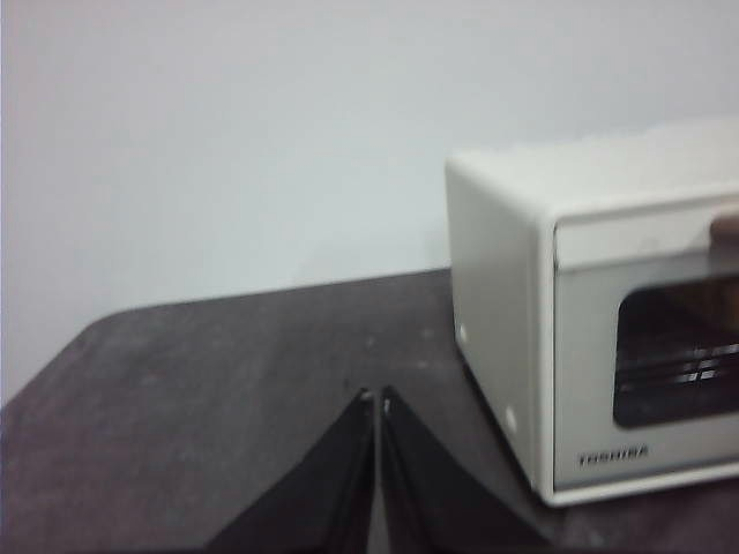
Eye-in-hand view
Q: camera to point (562, 383) distance pls
Give it in inches. Just the number.
A: 11.0
Q: Does point (519, 412) lie beyond 8in of the camera? Return a boolean.
A: True
Q: How far from the camera would you say point (432, 61) is? Give it in inches. Just the number.
A: 25.5
